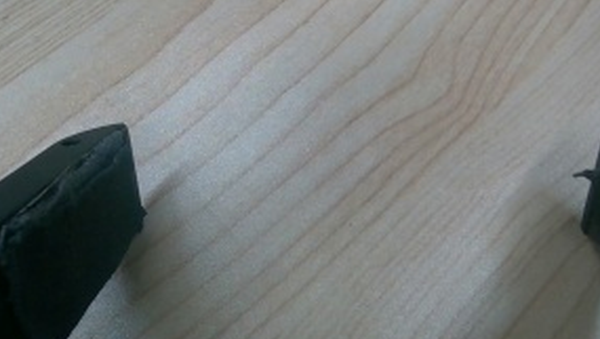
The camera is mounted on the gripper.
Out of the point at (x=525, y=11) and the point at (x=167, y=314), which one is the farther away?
point at (x=525, y=11)
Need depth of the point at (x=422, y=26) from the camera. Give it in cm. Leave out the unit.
11.0
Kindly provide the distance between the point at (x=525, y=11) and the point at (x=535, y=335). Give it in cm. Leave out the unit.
7.7
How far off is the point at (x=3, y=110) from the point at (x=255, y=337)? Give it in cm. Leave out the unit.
7.7
